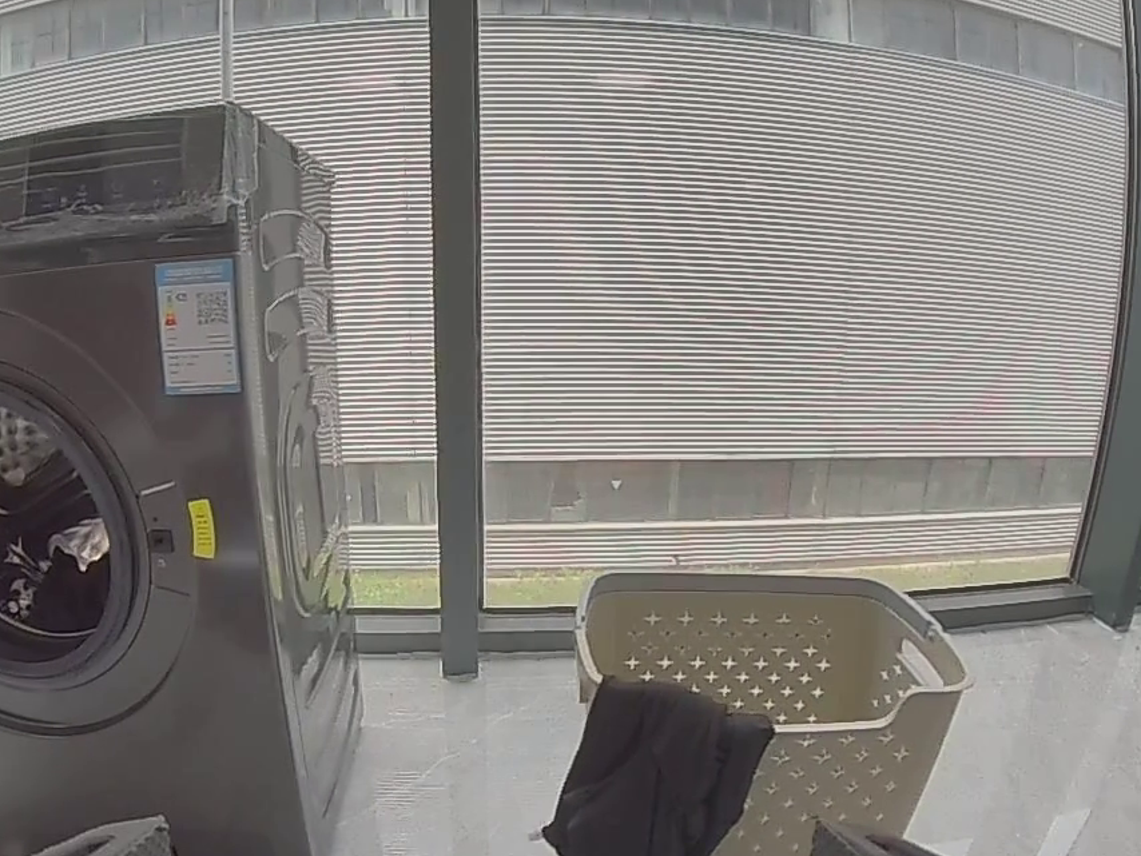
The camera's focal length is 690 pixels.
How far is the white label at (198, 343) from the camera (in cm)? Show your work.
Physical span ≈ 11.0 cm
Edge pixels: (194, 261), (201, 393)
Apparent span = √((201 - 194)² + (393 - 261)²) = 132 px
Depth = focal length · physical span / apparent span = 690 · 11.0 / 132 = 57.5 cm
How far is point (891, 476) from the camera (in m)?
1.277
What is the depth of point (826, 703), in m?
0.797
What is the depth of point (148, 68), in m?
1.056
